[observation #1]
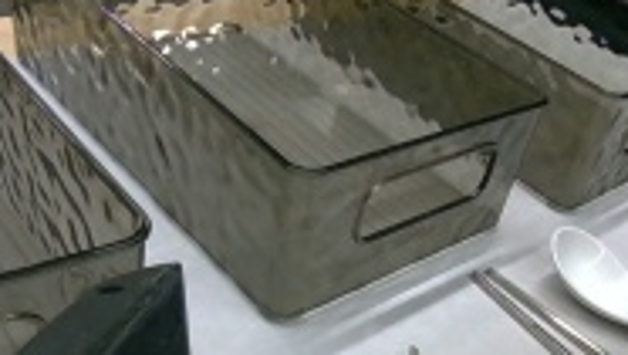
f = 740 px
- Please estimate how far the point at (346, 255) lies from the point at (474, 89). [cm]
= 12.8
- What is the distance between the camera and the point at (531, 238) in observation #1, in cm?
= 37.7
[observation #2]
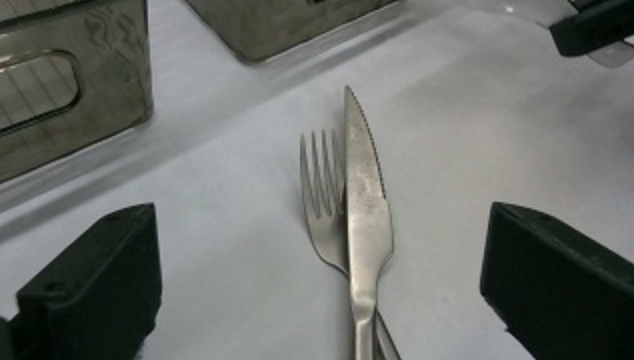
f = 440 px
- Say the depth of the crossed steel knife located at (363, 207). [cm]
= 20.4
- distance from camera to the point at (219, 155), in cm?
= 21.2
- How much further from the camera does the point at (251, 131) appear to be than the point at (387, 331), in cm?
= 4.0
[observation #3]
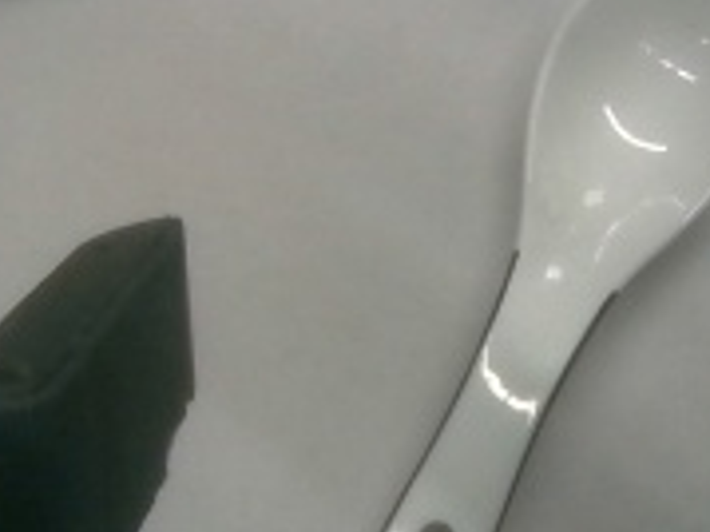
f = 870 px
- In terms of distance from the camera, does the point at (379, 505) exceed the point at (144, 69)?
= No
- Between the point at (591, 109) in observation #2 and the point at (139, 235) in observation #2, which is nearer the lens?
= point at (139, 235) in observation #2
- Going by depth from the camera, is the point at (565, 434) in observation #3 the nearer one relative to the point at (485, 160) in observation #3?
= Yes
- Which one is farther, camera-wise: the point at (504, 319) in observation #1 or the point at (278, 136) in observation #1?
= point at (278, 136) in observation #1
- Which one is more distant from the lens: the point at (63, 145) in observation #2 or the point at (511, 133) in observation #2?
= point at (511, 133) in observation #2
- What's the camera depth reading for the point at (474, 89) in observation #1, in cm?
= 37.6
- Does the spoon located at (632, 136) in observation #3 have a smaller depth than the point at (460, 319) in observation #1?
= Yes
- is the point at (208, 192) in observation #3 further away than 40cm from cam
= No
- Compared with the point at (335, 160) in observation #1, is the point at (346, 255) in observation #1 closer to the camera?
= Yes
